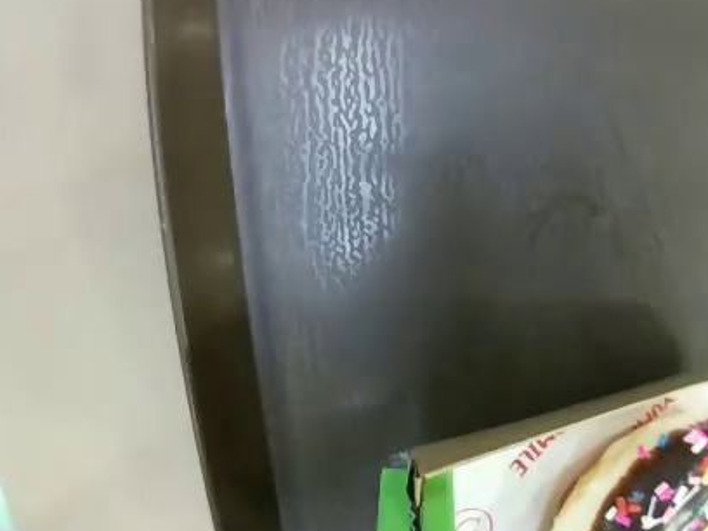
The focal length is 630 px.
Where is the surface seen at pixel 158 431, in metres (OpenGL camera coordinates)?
(-0.158, -0.130, -0.475)

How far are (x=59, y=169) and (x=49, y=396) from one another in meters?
0.186

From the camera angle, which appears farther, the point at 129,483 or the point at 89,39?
the point at 129,483

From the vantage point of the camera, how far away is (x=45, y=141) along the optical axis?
44.3cm

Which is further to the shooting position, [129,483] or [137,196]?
[129,483]

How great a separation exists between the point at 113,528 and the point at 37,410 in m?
0.124

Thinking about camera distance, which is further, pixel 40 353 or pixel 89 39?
pixel 40 353

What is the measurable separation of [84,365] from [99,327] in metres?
0.036

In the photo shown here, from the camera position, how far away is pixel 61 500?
49.1cm

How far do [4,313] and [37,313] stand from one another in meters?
0.034

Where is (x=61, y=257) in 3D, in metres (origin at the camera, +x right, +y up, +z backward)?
(-0.229, 0.011, -0.457)

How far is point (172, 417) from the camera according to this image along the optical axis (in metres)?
0.473

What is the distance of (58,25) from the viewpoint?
1.406ft

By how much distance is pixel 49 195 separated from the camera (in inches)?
17.71

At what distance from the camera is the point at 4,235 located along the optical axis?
1.496 ft

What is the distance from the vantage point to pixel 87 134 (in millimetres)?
441

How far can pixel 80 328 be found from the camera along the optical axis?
465mm
